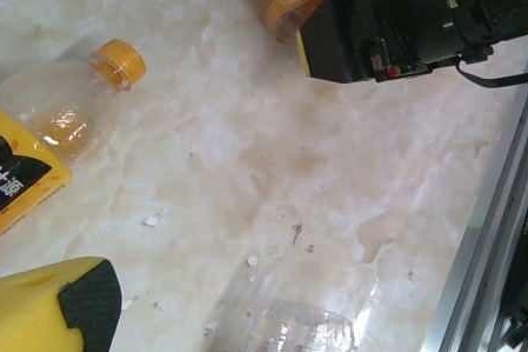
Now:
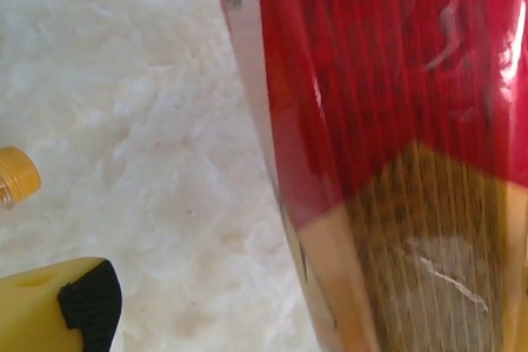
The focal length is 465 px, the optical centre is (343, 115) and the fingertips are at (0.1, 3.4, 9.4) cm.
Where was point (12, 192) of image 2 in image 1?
[127, 76]
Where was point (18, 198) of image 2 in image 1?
[133, 81]
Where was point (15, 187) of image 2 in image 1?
[128, 71]
